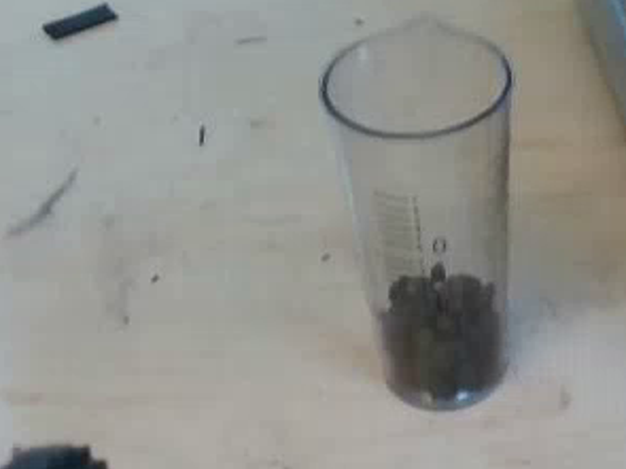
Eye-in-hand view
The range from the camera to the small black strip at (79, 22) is 612 millimeters.
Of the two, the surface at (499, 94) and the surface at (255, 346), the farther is the surface at (255, 346).
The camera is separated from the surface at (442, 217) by 349 millimeters.
